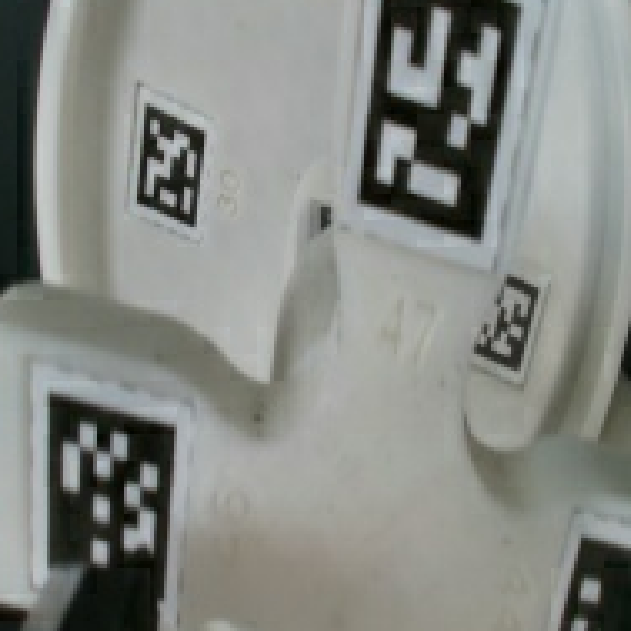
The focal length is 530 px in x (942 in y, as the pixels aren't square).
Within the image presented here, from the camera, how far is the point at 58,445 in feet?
0.294

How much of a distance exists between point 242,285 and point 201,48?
49 millimetres

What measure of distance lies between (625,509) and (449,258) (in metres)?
0.044

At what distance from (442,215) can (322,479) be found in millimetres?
32

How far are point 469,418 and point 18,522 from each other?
6.35 inches

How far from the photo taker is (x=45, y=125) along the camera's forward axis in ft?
0.570

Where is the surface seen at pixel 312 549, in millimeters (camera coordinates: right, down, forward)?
(-1, 23, 91)

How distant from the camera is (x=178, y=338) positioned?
0.303 ft

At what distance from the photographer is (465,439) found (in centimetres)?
8.7

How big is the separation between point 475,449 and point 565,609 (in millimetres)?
26

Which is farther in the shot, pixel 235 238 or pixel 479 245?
pixel 235 238

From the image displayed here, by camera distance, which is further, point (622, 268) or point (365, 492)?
point (622, 268)

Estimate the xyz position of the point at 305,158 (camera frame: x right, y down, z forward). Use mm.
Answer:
(-4, -31, 187)

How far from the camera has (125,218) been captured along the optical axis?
192 millimetres

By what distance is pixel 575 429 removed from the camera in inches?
7.88

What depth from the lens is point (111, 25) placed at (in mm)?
176

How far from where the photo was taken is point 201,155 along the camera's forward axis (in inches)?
7.38

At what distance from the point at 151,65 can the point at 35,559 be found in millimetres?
112

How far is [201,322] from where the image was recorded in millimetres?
200

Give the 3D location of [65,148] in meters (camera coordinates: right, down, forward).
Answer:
(-0.082, -0.031, 0.178)
